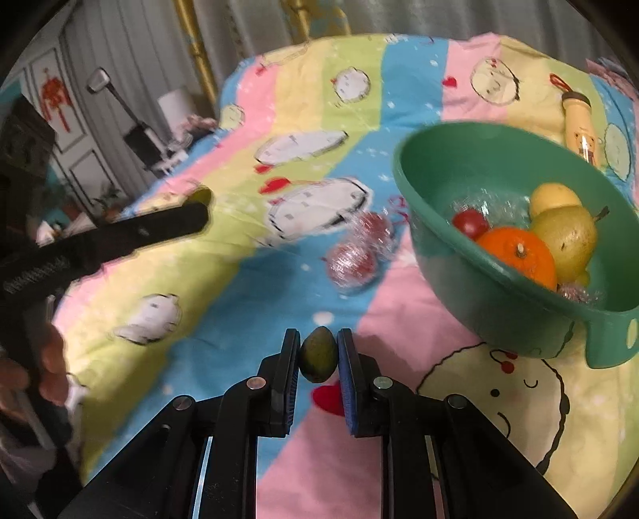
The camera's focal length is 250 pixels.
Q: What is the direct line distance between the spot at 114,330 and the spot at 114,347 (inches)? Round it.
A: 1 inch.
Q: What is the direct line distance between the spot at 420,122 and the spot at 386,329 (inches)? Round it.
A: 16 inches.
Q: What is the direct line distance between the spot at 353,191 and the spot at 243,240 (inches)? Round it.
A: 5 inches.
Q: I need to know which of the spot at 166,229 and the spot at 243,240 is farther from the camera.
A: The spot at 243,240.
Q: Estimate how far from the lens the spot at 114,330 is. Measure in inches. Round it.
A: 8 inches.
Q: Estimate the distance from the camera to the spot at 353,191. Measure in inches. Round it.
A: 10 inches.
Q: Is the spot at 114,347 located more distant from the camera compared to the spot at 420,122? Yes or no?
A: No.
